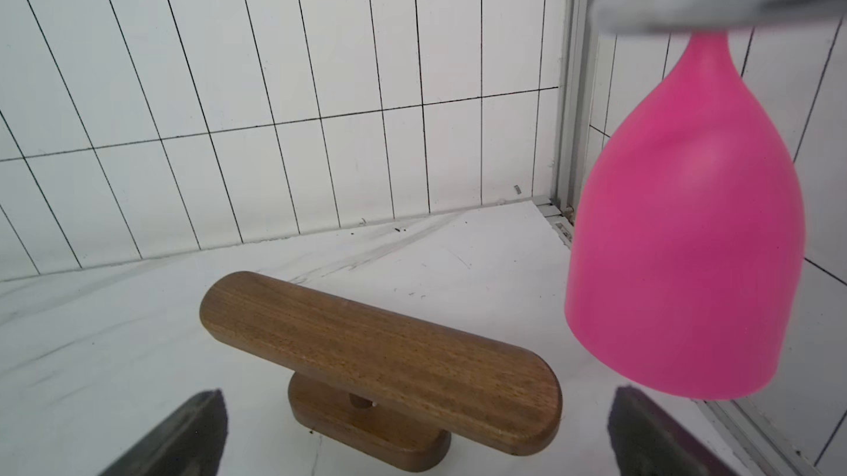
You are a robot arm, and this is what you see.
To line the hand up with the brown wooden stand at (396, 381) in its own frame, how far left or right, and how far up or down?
0.011 metres left, then 0.109 metres down.
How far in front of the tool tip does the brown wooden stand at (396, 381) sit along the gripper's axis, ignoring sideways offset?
0.097 metres.
